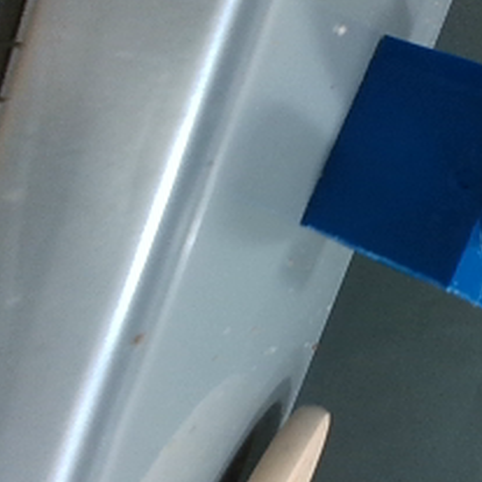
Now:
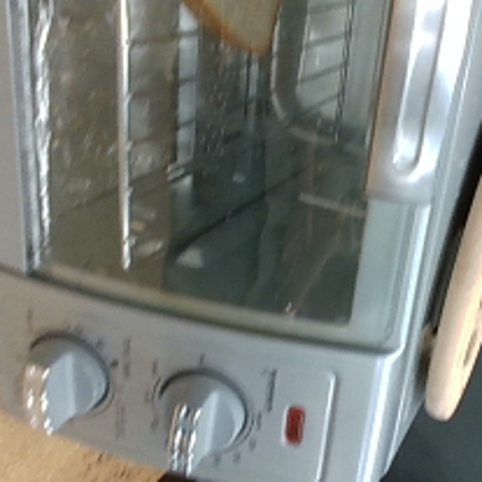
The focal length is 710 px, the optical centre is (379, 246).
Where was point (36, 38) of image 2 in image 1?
out of view
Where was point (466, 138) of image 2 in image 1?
out of view
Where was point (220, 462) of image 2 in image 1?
out of view
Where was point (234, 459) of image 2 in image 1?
out of view
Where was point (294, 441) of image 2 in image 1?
out of view
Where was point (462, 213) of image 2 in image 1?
out of view
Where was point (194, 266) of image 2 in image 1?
out of view
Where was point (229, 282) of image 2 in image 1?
out of view
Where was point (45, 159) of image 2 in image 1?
out of view
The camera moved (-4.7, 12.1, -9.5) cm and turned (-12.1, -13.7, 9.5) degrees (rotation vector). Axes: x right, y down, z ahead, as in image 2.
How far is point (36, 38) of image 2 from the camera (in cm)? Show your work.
In image 1: out of view, so can't triangulate
Estimated depth ≈ 26.6 cm
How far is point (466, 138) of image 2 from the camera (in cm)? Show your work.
In image 1: out of view, so can't triangulate
Estimated depth ≈ 27.5 cm
